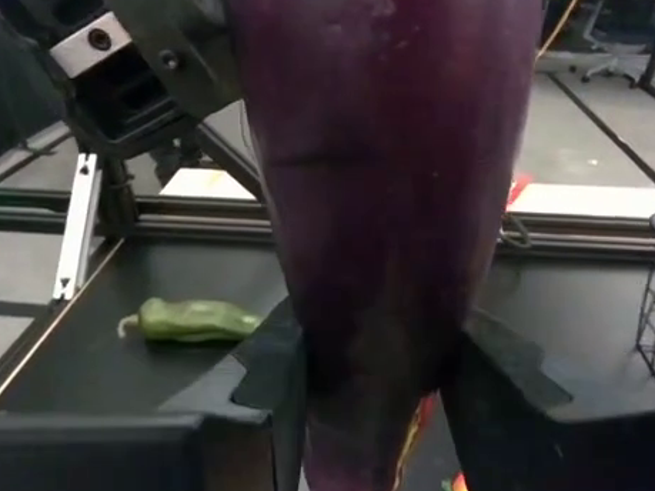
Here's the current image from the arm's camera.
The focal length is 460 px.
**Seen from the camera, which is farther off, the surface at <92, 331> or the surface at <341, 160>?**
The surface at <92, 331> is further.

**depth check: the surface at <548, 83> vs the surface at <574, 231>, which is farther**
My answer is the surface at <548, 83>.

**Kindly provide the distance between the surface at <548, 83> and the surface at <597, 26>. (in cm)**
About 52.7 centimeters, straight-line.

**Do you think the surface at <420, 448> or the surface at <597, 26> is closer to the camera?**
The surface at <420, 448>, it seems.

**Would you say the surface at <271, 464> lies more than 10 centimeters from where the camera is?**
nope

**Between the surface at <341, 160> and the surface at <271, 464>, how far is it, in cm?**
It's about 4.3 centimeters.

